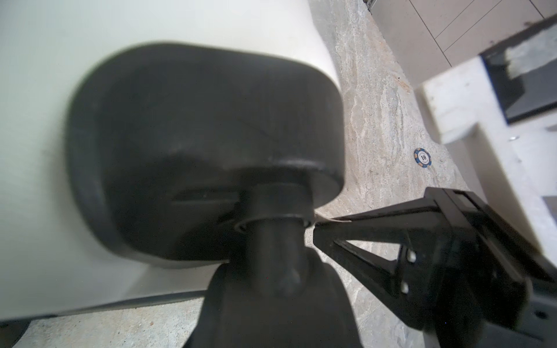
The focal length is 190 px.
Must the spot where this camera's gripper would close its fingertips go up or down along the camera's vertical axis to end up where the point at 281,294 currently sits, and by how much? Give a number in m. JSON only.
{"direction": "up", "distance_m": 0.024}

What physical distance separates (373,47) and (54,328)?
70.7cm

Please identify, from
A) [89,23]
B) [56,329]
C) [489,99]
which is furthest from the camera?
[56,329]

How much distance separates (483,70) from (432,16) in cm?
61.6

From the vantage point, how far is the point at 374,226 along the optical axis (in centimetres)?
13.3

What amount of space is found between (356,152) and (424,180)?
0.521 feet

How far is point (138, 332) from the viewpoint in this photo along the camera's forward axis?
22.0 cm

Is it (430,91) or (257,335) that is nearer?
(257,335)

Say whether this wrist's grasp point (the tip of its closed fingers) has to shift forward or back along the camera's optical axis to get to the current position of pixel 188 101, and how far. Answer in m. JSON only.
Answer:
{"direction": "back", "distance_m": 0.051}

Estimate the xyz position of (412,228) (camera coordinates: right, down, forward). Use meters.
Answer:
(0.086, 0.025, 0.116)

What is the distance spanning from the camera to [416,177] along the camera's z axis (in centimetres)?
38.9

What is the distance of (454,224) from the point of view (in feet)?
0.353

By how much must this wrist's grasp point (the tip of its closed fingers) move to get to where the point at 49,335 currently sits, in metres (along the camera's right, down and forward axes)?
(-0.230, 0.097, 0.108)

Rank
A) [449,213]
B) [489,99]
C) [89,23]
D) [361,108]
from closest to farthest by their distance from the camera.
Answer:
[89,23] < [489,99] < [449,213] < [361,108]

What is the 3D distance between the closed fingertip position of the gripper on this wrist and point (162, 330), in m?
0.210

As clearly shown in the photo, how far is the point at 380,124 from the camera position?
40.4cm

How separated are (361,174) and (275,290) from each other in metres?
0.353

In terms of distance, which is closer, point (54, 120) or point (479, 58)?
point (54, 120)

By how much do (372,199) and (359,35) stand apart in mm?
378

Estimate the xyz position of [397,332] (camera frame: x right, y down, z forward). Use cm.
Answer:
(19.3, 21.0, 29.3)

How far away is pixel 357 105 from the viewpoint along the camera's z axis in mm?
402

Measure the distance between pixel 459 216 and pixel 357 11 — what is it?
0.579 meters

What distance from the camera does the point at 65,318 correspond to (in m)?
0.208

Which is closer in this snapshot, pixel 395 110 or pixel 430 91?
pixel 430 91

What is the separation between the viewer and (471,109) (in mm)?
84

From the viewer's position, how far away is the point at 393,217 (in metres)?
0.132

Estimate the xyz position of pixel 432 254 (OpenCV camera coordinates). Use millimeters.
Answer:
(93, 37, 110)
